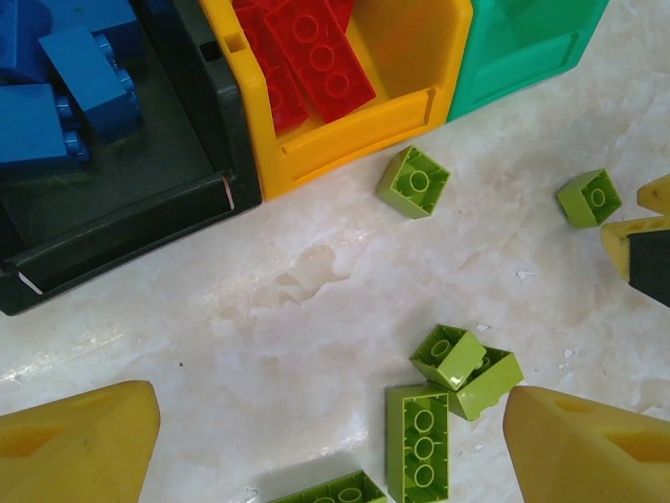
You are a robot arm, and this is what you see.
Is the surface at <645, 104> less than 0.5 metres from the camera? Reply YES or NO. YES
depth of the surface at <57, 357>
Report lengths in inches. Depth: 7.9 inches.
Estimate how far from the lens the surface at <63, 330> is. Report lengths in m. The camera is 0.203 metres from the surface at <63, 330>.
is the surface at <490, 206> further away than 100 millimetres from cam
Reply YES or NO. YES
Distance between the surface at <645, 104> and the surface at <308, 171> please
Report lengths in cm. It's about 32.7 centimetres.
